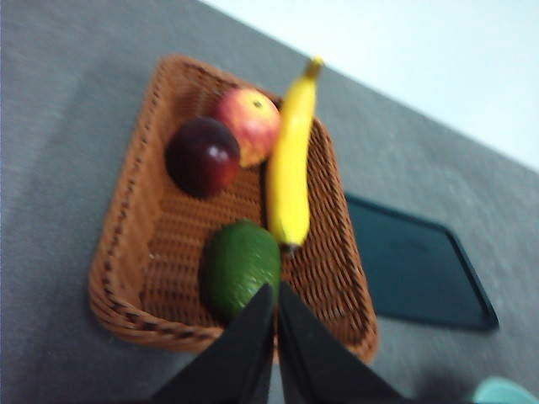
After a horizontal flip of the image, would the dark red-purple fruit at <202, 156> sit on the left side of the banana?
Answer:
no
After a quarter turn clockwise, is the dark red-purple fruit at <202, 156> above or below the banana?
Answer:
above
